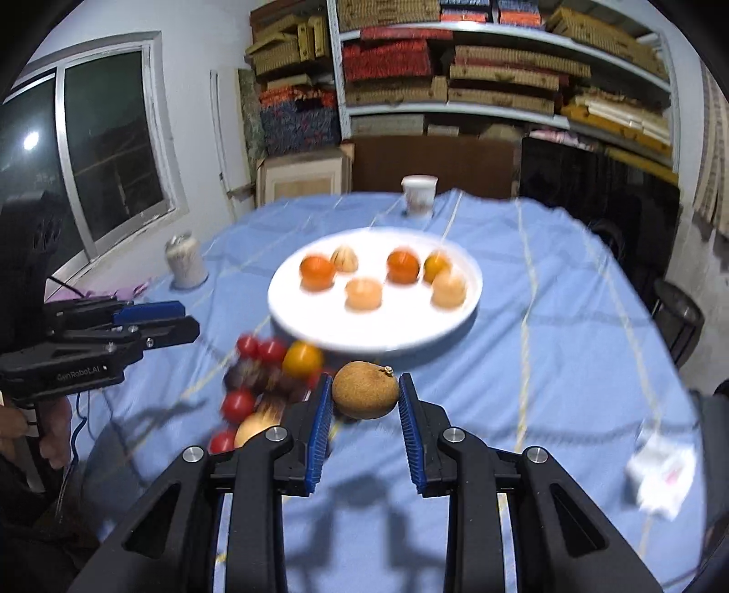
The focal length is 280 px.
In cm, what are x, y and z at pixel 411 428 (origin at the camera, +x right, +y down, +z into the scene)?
(1.5, 3.9, 8.8)

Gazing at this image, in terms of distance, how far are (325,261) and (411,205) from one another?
301 millimetres

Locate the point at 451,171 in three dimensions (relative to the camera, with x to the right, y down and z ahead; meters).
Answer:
(0.422, -0.693, 1.225)

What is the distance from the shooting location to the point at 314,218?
63.3 cm

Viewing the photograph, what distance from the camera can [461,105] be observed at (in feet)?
3.38

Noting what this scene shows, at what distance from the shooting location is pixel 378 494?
0.546ft

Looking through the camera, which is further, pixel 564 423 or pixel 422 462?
pixel 564 423

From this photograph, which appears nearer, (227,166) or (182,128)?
(182,128)

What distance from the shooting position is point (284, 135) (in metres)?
1.48

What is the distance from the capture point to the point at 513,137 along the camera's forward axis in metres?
1.07

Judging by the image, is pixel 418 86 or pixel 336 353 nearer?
pixel 336 353

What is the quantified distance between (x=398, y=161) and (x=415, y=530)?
4.843 feet

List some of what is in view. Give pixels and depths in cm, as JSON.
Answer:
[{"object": "round brown fruit", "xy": [365, 390], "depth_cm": 11.0}, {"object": "white plate", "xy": [365, 329], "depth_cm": 30.3}, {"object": "yellow fruit", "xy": [303, 358], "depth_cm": 24.4}]

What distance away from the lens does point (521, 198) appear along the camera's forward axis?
43.84 inches

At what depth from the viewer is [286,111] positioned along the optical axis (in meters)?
1.38

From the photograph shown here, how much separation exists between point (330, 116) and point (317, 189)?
46.7cm

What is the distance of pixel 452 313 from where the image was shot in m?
0.30

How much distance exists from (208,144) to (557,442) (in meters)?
1.81
